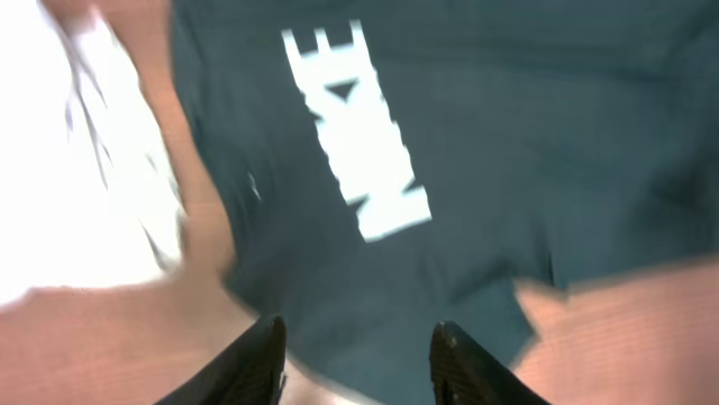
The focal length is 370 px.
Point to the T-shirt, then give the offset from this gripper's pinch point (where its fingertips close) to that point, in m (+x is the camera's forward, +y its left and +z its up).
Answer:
(507,146), offset (0.327, -0.171, 0.100)

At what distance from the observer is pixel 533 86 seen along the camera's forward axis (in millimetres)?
421

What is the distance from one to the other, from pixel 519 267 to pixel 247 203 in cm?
32.4

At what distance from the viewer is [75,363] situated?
15.27 inches

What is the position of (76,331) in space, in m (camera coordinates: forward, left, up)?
(0.386, 0.304, -0.136)

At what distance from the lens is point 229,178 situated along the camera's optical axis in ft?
1.28

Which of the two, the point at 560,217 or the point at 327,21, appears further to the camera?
the point at 560,217

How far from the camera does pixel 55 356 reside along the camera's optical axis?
38.5 cm

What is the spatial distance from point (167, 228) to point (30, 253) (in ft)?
0.36

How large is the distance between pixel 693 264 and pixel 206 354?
1.987ft

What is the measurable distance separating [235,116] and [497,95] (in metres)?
0.29

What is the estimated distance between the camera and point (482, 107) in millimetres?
416

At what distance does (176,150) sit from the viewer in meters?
0.38

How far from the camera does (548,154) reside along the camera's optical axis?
0.43 meters

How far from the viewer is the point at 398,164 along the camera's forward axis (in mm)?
410

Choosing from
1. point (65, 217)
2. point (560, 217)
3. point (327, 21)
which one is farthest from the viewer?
point (560, 217)

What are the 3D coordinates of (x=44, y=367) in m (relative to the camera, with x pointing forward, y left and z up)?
(0.385, 0.337, -0.174)

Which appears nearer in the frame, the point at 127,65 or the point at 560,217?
the point at 127,65
